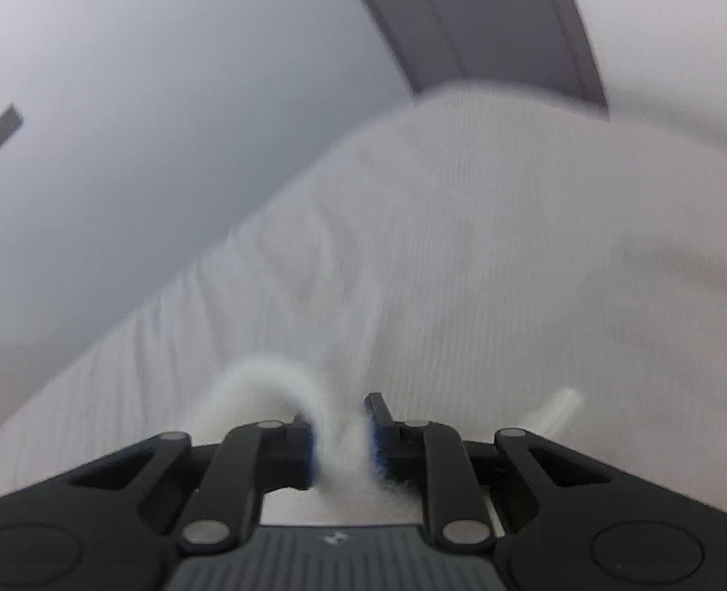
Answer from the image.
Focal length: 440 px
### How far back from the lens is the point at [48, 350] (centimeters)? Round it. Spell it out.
one hundred twenty-seven centimetres

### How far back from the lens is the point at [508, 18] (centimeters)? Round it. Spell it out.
seventy-eight centimetres

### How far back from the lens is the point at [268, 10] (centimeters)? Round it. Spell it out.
one hundred eighteen centimetres

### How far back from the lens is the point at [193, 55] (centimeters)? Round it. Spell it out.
one hundred fifteen centimetres

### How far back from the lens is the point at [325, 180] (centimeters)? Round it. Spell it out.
fifty-three centimetres

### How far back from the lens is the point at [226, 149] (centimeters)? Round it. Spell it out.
one hundred thirty centimetres

